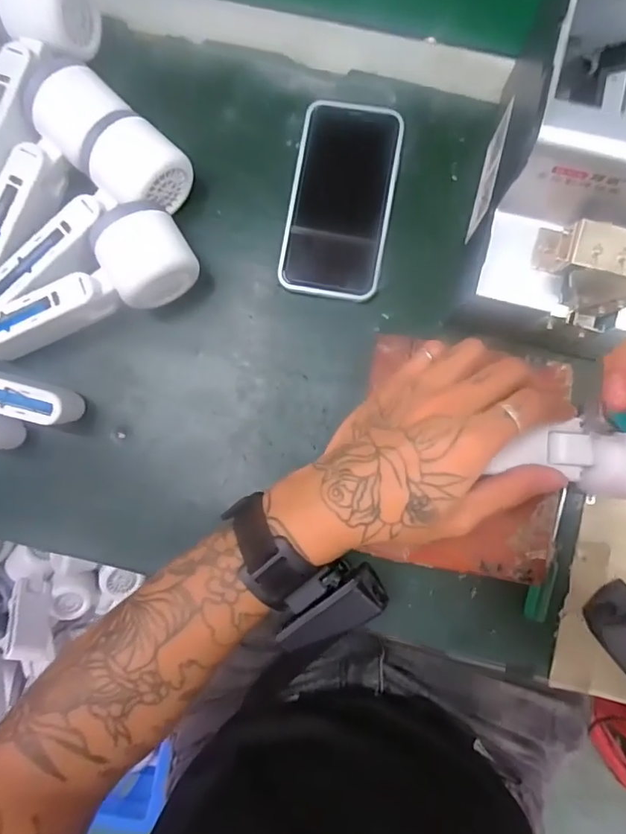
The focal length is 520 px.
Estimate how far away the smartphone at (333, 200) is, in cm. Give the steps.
Opposite edges: (359, 105), (325, 298)
Physical size across the line of sight ≈ 14.6 cm
Size in the image = √((359 - 325)² + (298 - 105)²) = 196 px
Depth = focal length · physical size / size in the image = 520 · 14.6 / 196 = 38.7 cm
